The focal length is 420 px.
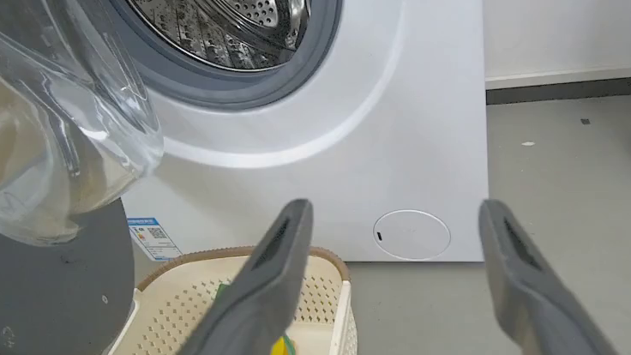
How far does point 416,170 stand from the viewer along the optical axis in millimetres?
519

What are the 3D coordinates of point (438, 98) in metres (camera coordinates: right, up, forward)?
(0.135, 0.088, 0.449)

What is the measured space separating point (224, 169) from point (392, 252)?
27.2cm

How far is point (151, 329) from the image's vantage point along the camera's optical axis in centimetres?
59.2

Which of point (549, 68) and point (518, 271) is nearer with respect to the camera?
point (518, 271)

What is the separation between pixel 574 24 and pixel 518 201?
406 mm

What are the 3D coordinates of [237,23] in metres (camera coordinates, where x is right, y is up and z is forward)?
(-0.152, 0.310, 0.887)

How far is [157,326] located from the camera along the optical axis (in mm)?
601

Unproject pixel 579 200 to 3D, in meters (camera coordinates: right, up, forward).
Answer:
(0.459, -0.039, 0.667)

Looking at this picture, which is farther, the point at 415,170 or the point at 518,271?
the point at 415,170

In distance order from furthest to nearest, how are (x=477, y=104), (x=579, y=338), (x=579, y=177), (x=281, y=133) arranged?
1. (x=579, y=177)
2. (x=281, y=133)
3. (x=477, y=104)
4. (x=579, y=338)

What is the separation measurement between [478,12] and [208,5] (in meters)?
0.62

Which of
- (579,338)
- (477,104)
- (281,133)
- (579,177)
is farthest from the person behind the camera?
(579,177)

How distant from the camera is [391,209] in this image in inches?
22.60

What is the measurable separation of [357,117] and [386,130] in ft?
0.12

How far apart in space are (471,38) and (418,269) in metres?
0.39

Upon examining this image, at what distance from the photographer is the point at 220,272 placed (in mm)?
615

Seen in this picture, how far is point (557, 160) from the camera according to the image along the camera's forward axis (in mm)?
759

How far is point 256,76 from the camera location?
1.735 feet

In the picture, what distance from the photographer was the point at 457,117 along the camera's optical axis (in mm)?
457

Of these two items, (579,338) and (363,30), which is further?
(363,30)

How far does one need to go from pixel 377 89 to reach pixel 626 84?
28.12 inches

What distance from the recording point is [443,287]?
0.62 metres
